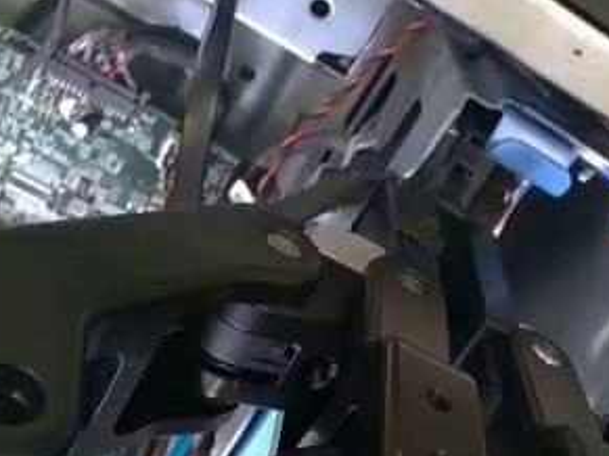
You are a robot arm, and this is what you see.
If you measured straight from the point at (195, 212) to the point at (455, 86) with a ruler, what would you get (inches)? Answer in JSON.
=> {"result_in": 2.7}
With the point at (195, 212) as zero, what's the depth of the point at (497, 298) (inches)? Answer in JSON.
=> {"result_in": 0.9}
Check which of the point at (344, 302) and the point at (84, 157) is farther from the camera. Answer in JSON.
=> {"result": "point at (84, 157)"}
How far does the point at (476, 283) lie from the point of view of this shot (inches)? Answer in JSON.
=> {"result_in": 5.3}
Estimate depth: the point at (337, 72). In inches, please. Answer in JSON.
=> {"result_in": 8.2}
